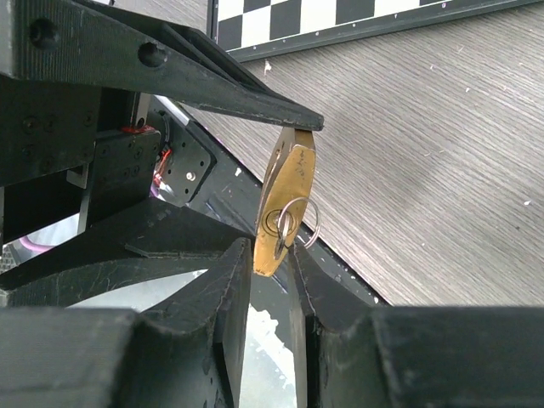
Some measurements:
Query: Along the viewing direction, how far away is pixel (53, 132) (inches)?
Result: 5.0in
Query: In the actual world, pixel (317, 325) is how far from pixel (48, 288) (inches)?
Result: 4.5in
Query: What is the distance between the camera and pixel (46, 144) (inches)?
Result: 5.0in
